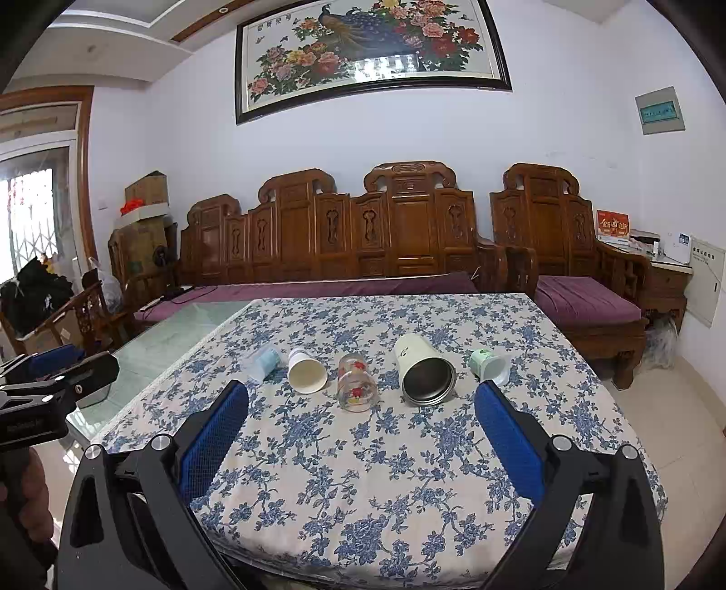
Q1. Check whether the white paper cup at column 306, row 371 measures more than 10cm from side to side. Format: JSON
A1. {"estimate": false}

